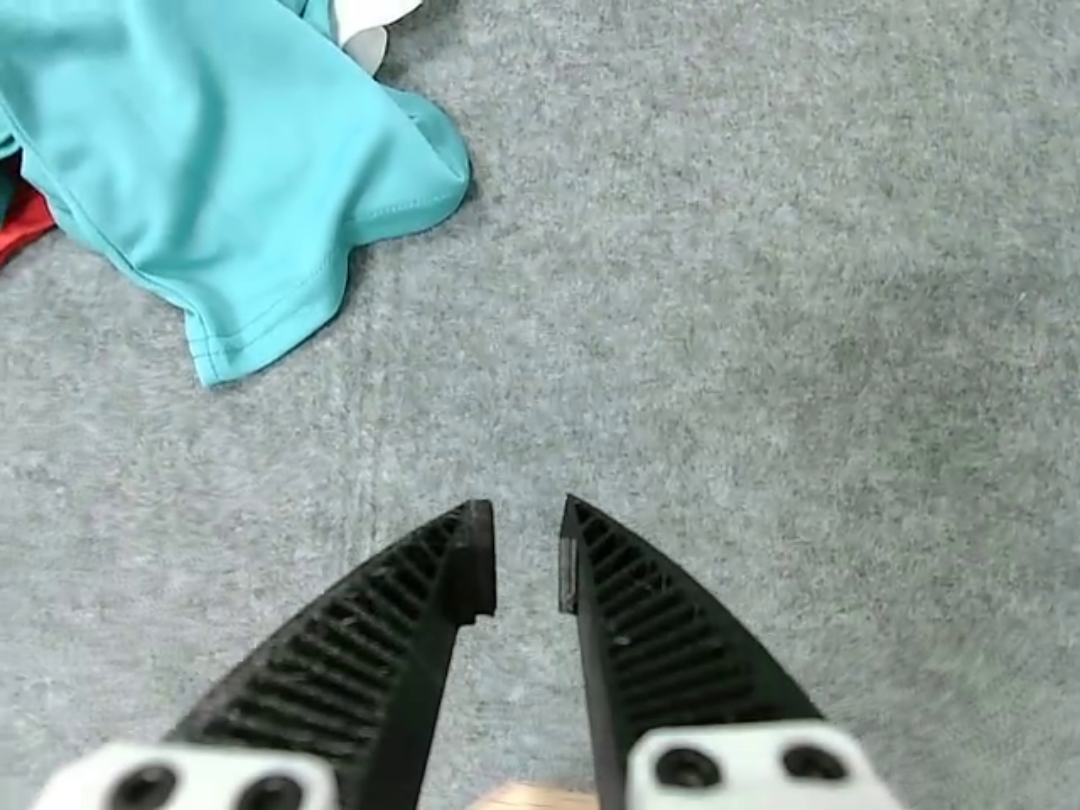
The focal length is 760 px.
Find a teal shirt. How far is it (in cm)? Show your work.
Position in the image: (221, 152)
Edges: (41, 193), (466, 193)
Size in the image = 466 - 41 = 425 px
Real size ≈ 16.0 cm
Depth = focal length × real size / size in the image = 760 × 16.0 / 425 = 28.6 cm
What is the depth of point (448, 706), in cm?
29.8
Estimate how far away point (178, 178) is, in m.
0.289
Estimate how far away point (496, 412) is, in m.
0.305
